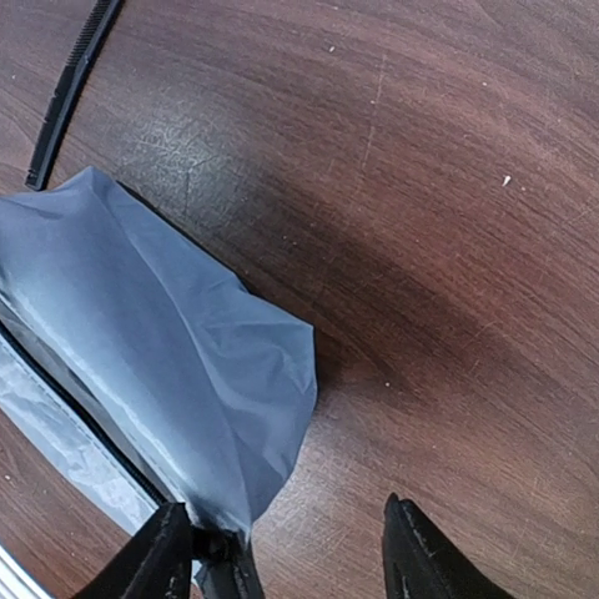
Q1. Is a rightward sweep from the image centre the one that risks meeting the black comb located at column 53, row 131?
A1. No

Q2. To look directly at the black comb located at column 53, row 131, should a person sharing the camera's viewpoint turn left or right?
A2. Left

